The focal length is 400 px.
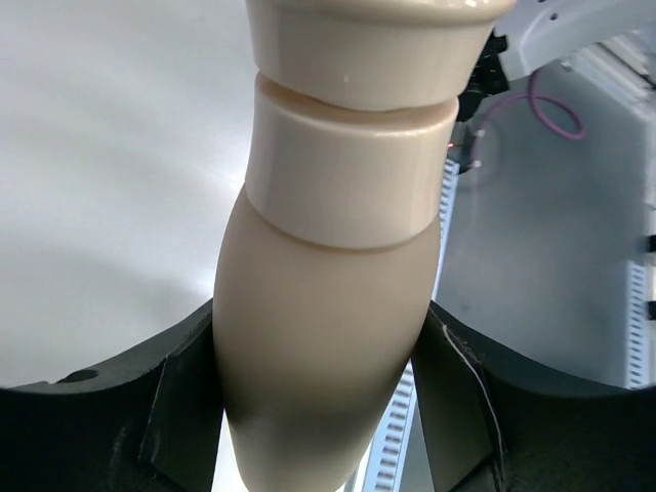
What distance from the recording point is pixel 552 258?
0.54 m

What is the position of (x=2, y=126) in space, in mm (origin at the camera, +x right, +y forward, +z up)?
(-257, 310, 97)

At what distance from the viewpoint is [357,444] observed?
4.91 inches

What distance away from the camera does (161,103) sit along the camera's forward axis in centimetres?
36.5

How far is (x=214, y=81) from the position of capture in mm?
390

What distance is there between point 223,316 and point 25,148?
320 millimetres

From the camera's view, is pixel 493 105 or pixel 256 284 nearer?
pixel 256 284

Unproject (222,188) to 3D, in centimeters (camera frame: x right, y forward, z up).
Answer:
(-9.9, 37.2, 5.7)

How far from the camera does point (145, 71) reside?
36.4cm

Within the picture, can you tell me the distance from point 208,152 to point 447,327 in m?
0.33

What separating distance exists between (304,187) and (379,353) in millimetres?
45

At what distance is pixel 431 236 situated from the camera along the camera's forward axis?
0.09 metres

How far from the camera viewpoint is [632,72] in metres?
0.73

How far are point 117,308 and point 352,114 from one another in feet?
1.03

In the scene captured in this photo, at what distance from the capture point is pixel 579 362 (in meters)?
0.52

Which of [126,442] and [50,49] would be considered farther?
[50,49]

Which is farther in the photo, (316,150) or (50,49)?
(50,49)

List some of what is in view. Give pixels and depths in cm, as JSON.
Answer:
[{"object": "beige bottle", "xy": [328, 319], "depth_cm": 8.6}]
